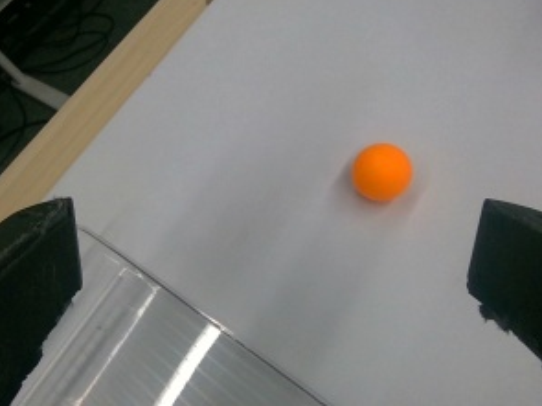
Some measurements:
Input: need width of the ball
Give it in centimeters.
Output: I'd estimate 4.0cm.
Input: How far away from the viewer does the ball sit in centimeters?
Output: That's 26.5cm.
